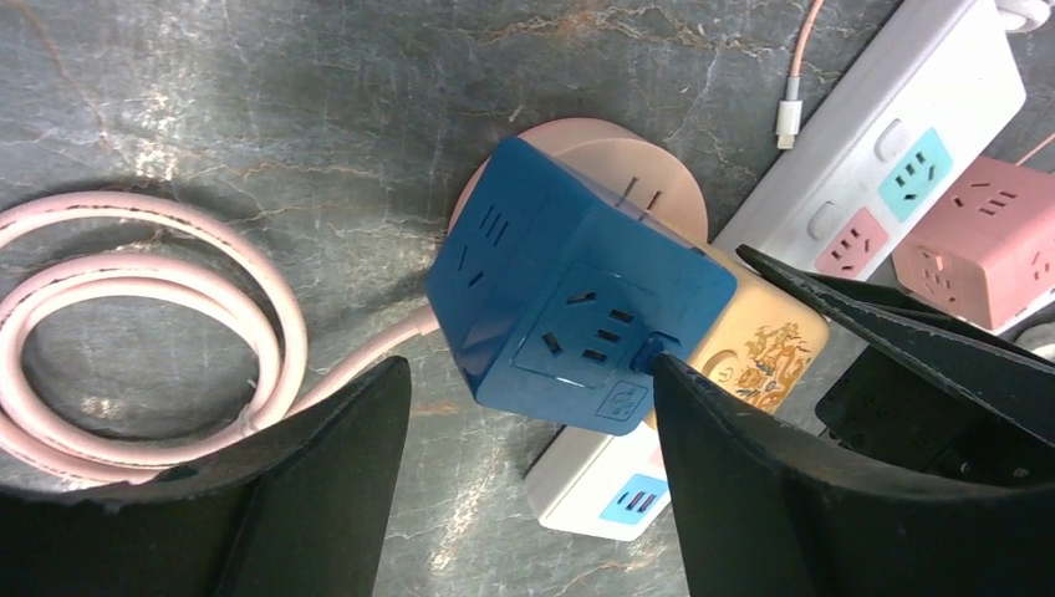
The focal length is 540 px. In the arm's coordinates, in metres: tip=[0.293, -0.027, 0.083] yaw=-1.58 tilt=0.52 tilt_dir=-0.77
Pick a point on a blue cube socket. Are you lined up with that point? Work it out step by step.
Blue cube socket: pixel (569, 289)
Going straight down, the gripper lands at: (528, 367)
Error right in the image ≈ 0.007 m
Error up in the image ≈ 0.028 m
Image right, in the arm's axes = (cos(yaw), sin(yaw)) = (cos(-1.58), sin(-1.58)) = (-0.009, -1.000)
Image up, in the arm's axes = (-sin(yaw), cos(yaw)) = (1.000, -0.009)
Move = error right × image right + error up × image up = 0.007 × (-0.009, -1.000) + 0.028 × (1.000, -0.009) = (0.028, -0.007) m
Goal = tip + move = (0.293, -0.027) + (0.028, -0.007) = (0.321, -0.034) m
Distance to move = √(0.028² + (-0.007)²) = 0.029 m
Lined up (within 0.02 m)? 0.029 ≥ 0.02, so no
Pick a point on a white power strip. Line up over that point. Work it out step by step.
White power strip: pixel (928, 93)
Going straight down, the gripper lands at: (528, 367)
Error right in the image ≈ 0.196 m
Error up in the image ≈ 0.055 m
Image right, in the arm's axes = (cos(yaw), sin(yaw)) = (cos(-1.58), sin(-1.58)) = (-0.009, -1.000)
Image up, in the arm's axes = (-sin(yaw), cos(yaw)) = (1.000, -0.009)
Move = error right × image right + error up × image up = 0.196 × (-0.009, -1.000) + 0.055 × (1.000, -0.009) = (0.053, -0.196) m
Goal = tip + move = (0.293, -0.027) + (0.053, -0.196) = (0.346, -0.223) m
Distance to move = √(0.053² + (-0.196)²) = 0.203 m
Already lined up (within 0.02 m)? 0.203 ≥ 0.02, so no
